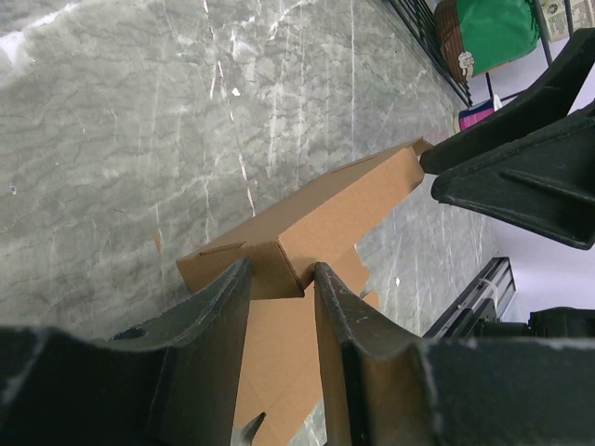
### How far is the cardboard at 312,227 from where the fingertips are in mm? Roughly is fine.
22 mm.

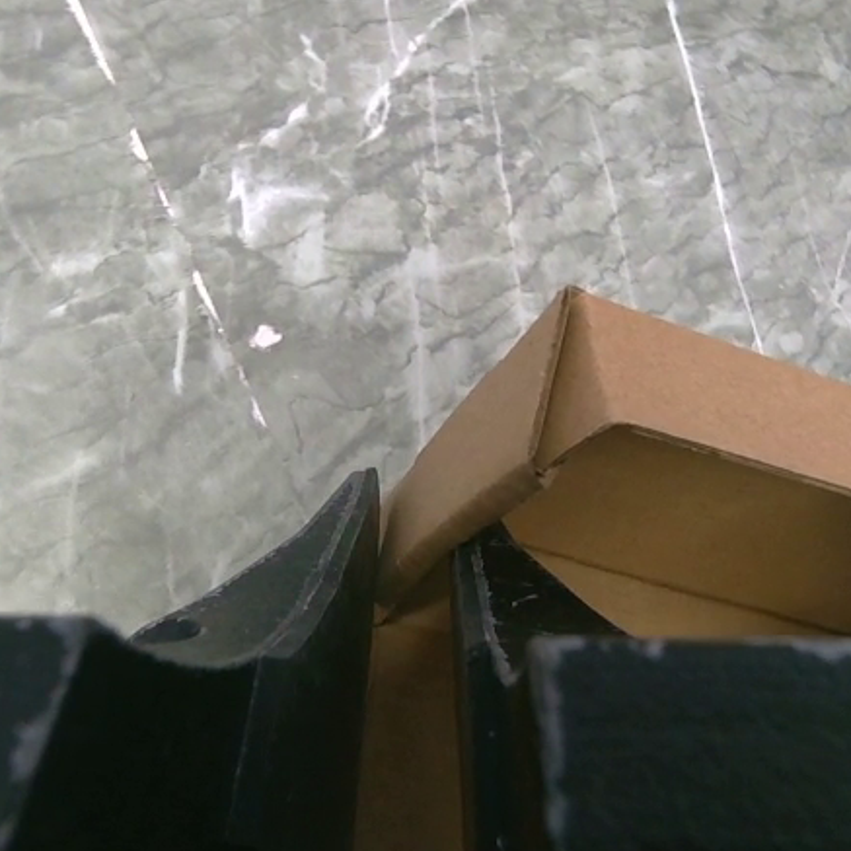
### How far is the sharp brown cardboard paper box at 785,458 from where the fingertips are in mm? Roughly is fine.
78 mm.

